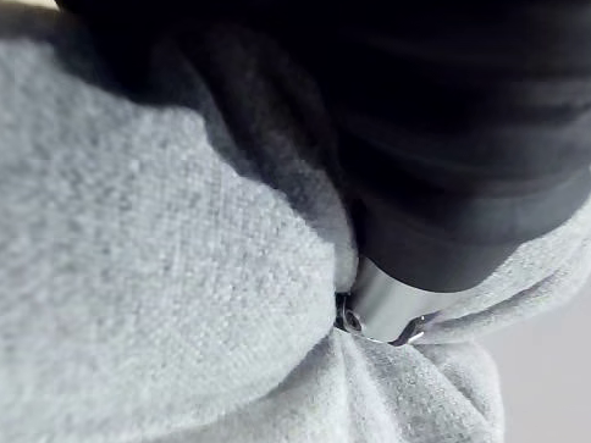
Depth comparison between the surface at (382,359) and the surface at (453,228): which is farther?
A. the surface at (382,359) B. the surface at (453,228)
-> A.
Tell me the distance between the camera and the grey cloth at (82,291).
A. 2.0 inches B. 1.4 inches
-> A.
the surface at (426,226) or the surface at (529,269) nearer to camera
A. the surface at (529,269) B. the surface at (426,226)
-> B.
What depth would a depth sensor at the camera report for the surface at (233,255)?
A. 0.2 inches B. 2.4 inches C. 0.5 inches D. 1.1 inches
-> B.
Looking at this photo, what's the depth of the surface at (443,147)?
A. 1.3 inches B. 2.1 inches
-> B.
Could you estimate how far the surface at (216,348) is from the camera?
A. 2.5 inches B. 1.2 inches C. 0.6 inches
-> A.
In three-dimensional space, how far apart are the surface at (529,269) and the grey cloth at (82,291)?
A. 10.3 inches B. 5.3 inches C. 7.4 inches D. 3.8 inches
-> D.
